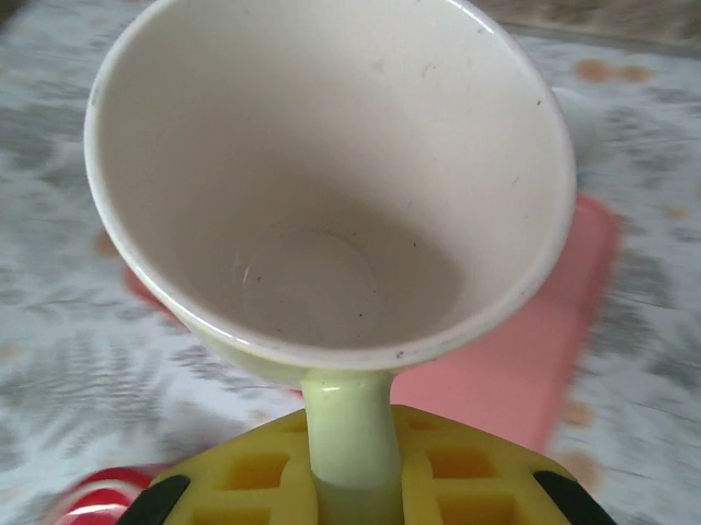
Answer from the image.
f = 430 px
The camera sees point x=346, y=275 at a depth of 6 inches.
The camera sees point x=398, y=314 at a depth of 5 inches.
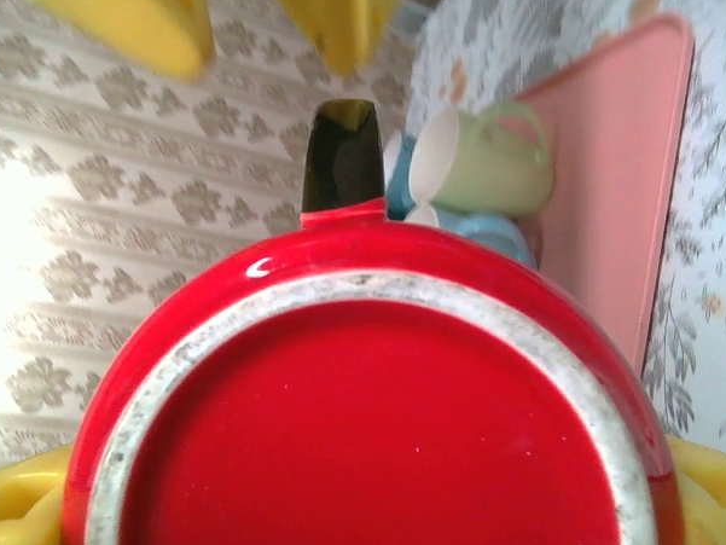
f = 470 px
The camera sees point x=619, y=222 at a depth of 13 inches.
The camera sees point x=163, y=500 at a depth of 2 inches.
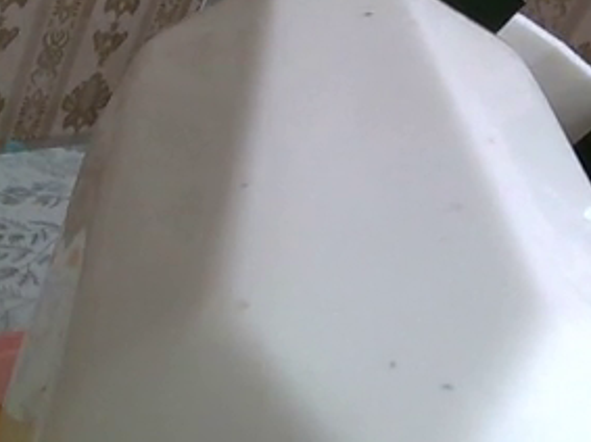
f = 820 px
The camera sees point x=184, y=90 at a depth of 4 inches.
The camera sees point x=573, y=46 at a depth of 29 inches.
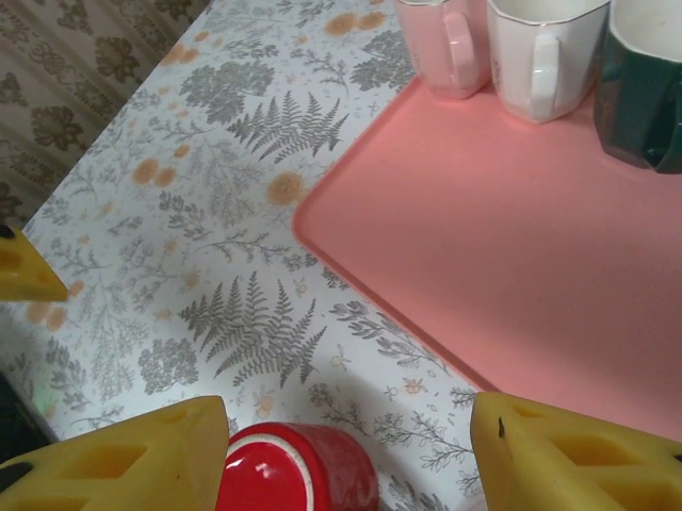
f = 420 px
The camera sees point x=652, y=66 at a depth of 9 inches.
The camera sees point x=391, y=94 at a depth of 17 inches.
